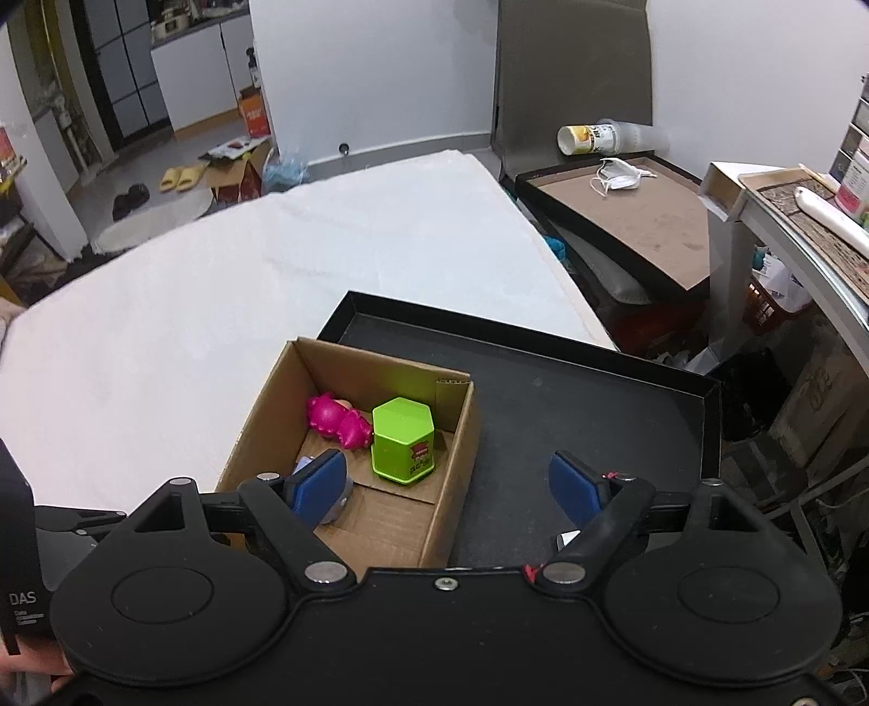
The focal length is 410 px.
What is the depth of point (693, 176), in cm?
69.9
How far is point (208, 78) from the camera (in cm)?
175.9
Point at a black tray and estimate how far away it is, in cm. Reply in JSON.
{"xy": [547, 393], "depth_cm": 39.1}
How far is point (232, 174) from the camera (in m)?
1.292
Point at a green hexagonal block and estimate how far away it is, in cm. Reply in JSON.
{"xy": [402, 452], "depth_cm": 30.4}
